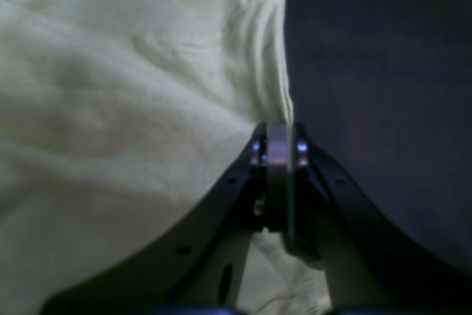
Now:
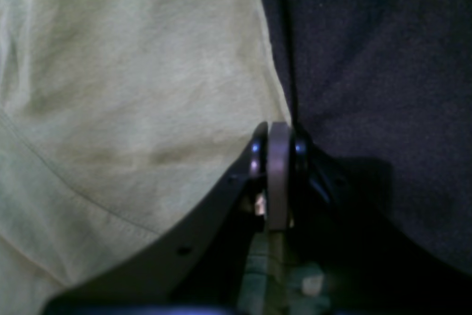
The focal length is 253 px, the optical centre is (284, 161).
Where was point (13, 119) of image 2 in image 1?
out of view
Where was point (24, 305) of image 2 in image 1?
out of view
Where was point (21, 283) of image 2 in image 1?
out of view
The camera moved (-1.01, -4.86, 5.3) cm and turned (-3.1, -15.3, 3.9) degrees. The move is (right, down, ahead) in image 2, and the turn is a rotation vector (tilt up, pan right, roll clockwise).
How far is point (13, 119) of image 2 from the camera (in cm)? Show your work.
In image 1: out of view, so can't triangulate
Depth ≈ 14.9 cm
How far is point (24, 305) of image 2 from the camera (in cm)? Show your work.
In image 1: out of view, so can't triangulate
Depth ≈ 14.5 cm
